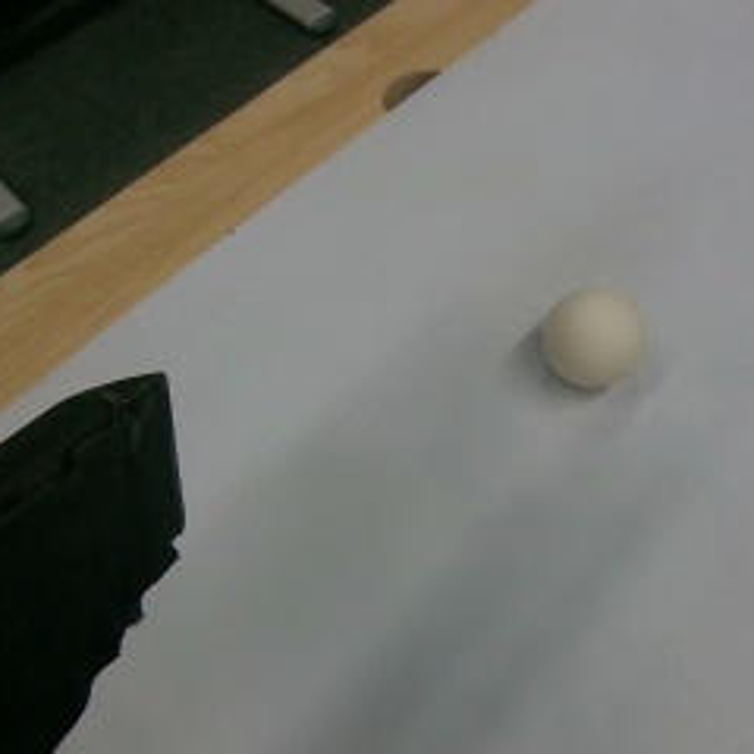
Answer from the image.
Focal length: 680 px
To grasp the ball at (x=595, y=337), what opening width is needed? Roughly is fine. 4 cm.
